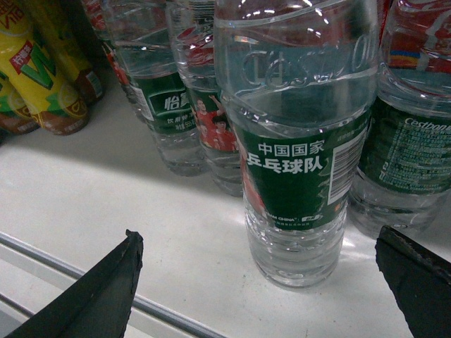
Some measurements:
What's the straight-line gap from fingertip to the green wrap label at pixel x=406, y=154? 10.6 centimetres, roughly.
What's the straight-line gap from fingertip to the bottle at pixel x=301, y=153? 3.4 centimetres, roughly.
